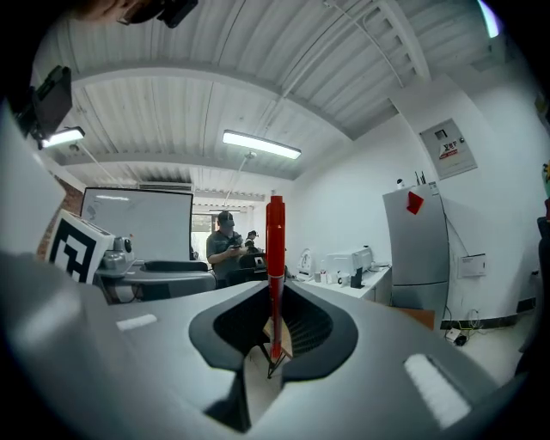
real distance point [291, 149] to point [223, 201] (metres): 3.25
point [327, 219] depth value (metres): 2.18
foreground pick, point [259, 178] vs point [335, 210]: point [335, 210]
